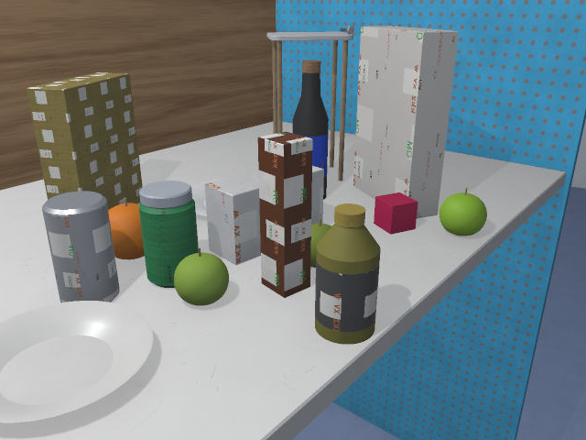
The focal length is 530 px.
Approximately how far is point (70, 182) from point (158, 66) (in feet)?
1.725

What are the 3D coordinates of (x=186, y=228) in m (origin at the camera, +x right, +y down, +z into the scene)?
(-0.125, 0.010, 0.612)

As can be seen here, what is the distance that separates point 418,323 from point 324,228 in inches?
33.29

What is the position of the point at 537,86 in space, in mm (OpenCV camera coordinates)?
(487, -266, 1051)

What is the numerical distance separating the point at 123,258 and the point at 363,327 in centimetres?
34.0

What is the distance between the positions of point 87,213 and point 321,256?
250 millimetres

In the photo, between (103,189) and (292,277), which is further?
(103,189)

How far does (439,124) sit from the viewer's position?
0.788 metres

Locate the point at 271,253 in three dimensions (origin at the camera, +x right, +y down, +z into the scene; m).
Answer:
(-0.025, 0.039, 0.612)

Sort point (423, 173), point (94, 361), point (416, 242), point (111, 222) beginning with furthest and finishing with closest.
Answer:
1. point (423, 173)
2. point (416, 242)
3. point (111, 222)
4. point (94, 361)

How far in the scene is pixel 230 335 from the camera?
0.547 metres

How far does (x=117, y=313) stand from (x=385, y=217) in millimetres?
412

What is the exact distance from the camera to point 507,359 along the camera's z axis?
1.275 metres

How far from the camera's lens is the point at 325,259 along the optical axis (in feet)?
1.667

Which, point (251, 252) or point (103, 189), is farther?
point (103, 189)

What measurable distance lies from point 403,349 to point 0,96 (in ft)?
3.770

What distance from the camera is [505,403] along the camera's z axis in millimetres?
1315

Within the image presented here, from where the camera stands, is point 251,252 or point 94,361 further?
point 251,252

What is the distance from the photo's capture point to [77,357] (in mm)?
505

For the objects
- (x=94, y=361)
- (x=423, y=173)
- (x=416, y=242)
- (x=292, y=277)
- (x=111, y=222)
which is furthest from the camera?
(x=423, y=173)

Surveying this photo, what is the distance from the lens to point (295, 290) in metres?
0.622

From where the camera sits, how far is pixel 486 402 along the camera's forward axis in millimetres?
1350

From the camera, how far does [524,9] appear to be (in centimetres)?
102.5
